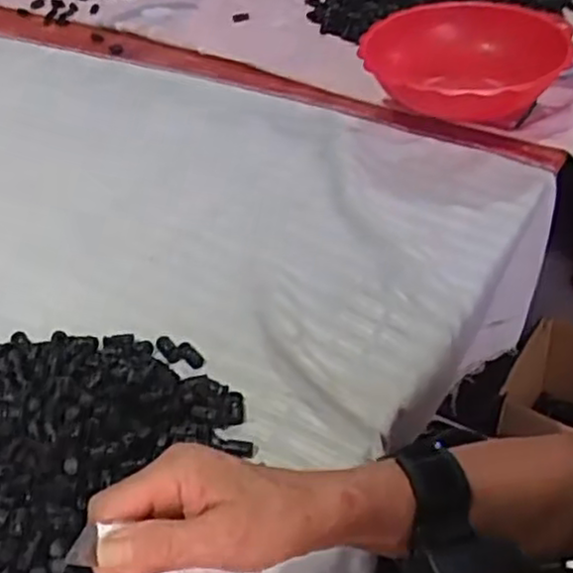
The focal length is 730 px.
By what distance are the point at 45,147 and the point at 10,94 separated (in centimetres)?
18.2

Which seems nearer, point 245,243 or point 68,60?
point 245,243

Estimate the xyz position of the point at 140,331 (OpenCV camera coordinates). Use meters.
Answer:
(-0.130, 0.040, 0.655)

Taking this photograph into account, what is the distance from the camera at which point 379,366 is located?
61.6cm

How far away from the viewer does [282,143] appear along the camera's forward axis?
34.90 inches

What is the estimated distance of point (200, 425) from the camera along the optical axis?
57.0 cm

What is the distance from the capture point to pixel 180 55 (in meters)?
1.13

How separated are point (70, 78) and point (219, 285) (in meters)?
0.53

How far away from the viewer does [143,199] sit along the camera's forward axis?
2.674ft

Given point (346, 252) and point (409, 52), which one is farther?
point (409, 52)

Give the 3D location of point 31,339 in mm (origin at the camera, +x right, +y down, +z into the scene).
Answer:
(-228, 47, 659)

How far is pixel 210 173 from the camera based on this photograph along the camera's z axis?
2.754ft

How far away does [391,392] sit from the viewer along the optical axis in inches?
23.33

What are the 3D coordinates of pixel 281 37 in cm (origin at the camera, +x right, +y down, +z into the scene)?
(-0.8, -37.6, 109.2)

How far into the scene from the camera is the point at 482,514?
16.36 inches

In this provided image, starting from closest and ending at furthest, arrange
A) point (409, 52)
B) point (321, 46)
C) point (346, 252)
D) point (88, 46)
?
point (346, 252) → point (409, 52) → point (321, 46) → point (88, 46)

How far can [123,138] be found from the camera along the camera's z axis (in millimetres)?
897

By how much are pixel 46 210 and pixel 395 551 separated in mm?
556

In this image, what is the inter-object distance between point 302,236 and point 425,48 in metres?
0.33

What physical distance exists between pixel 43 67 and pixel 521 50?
0.69 metres

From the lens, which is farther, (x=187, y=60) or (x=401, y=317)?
(x=187, y=60)

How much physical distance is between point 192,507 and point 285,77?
77.0 centimetres

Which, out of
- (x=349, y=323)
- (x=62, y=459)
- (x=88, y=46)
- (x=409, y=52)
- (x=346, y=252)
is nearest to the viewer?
(x=62, y=459)
